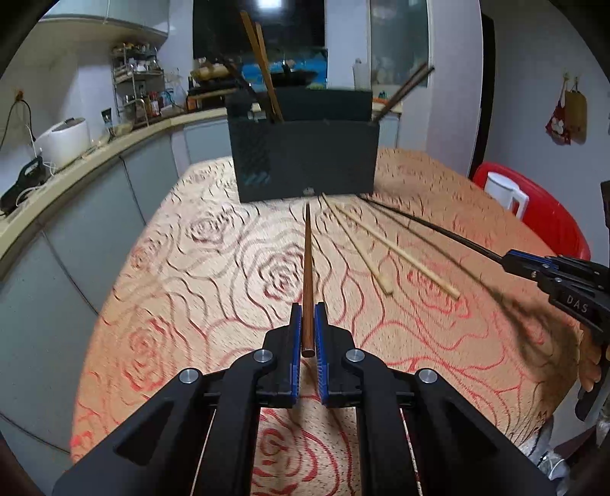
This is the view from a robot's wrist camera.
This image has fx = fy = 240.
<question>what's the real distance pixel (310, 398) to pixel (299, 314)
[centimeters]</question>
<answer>Approx. 6.9 centimetres.</answer>
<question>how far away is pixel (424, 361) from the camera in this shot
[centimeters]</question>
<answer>Approx. 14.6 centimetres.</answer>
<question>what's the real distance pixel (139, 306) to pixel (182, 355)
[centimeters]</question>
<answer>Approx. 8.1 centimetres.</answer>
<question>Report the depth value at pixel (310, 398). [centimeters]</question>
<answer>Approx. 13.2 centimetres.</answer>
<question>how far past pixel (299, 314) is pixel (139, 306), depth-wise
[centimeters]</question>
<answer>Approx. 7.6 centimetres.</answer>
